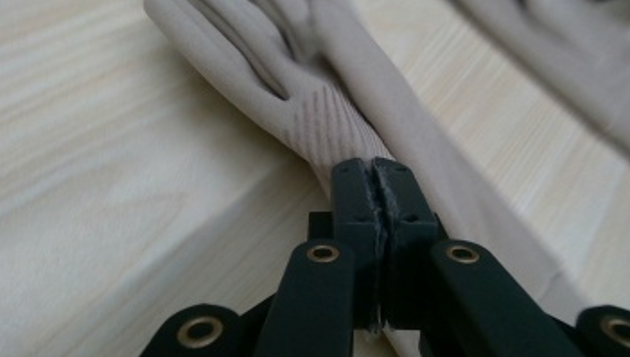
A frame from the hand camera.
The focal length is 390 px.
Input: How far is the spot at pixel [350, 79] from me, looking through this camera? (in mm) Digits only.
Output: 138
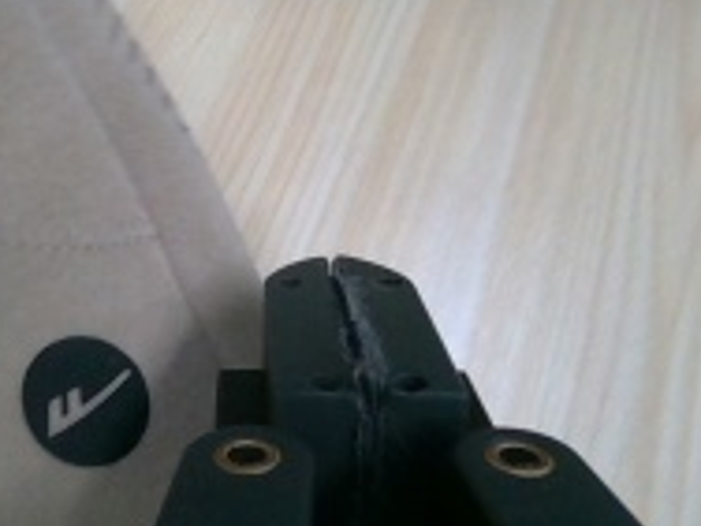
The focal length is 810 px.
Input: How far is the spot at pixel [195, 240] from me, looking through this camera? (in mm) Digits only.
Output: 118
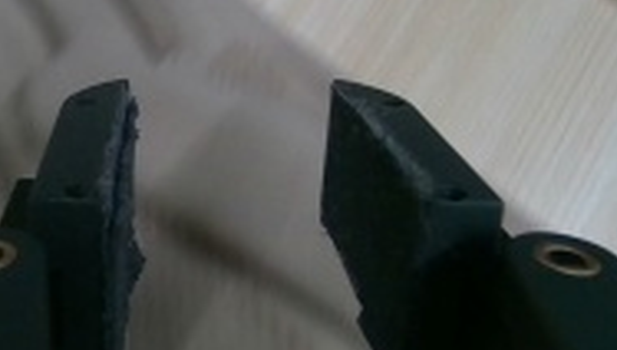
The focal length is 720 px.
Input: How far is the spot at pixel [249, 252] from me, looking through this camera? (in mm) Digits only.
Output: 151
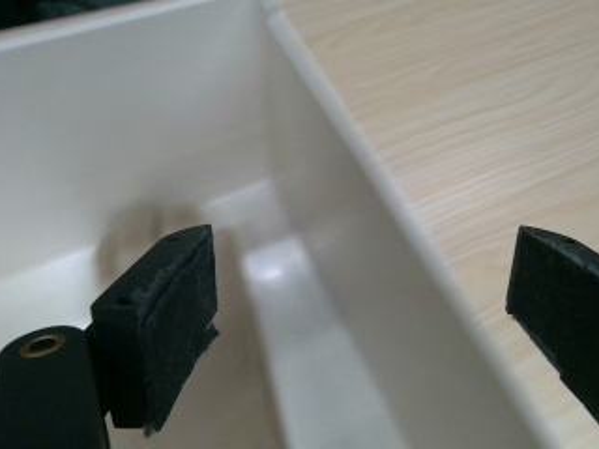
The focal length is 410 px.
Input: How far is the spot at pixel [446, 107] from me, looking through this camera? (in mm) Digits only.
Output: 339
